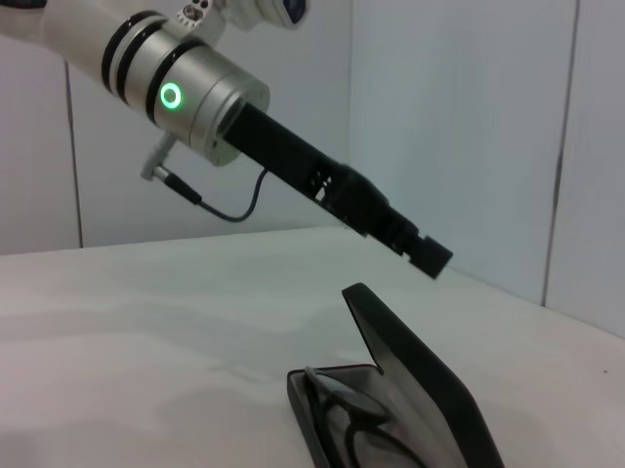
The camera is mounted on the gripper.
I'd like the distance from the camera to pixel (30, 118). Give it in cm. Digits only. 77.4
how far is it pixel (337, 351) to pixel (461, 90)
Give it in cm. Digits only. 36.8
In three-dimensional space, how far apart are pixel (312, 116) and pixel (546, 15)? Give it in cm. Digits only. 41.6
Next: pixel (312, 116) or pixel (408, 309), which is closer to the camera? pixel (408, 309)
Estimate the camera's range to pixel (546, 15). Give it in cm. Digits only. 58.2
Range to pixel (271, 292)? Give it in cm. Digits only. 65.6
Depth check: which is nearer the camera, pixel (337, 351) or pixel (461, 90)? pixel (337, 351)
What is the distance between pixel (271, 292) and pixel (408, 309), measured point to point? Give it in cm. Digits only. 15.1
